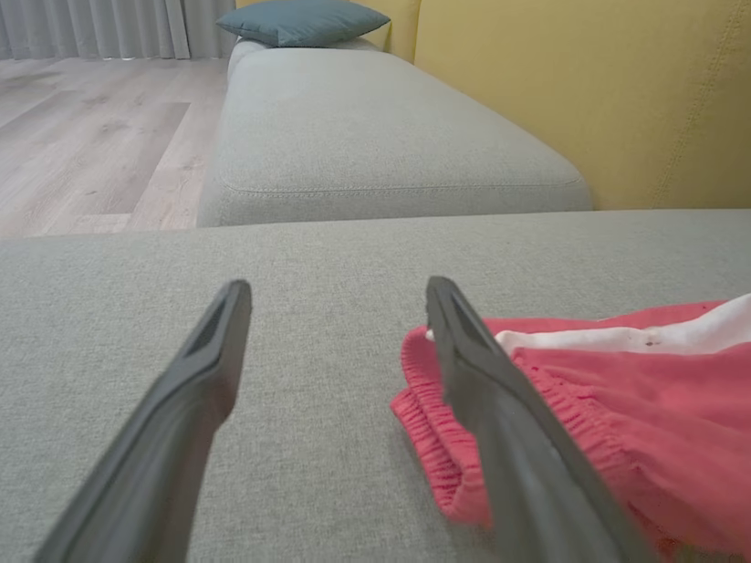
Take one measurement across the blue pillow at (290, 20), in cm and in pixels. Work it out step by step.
Real size ≈ 65.3 cm
Opposite edges: (217, 20), (388, 20)
Size in pixels = 388 - 217 = 171 px
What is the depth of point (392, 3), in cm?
165.8
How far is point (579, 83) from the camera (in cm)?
71.0
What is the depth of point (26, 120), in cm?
190.7
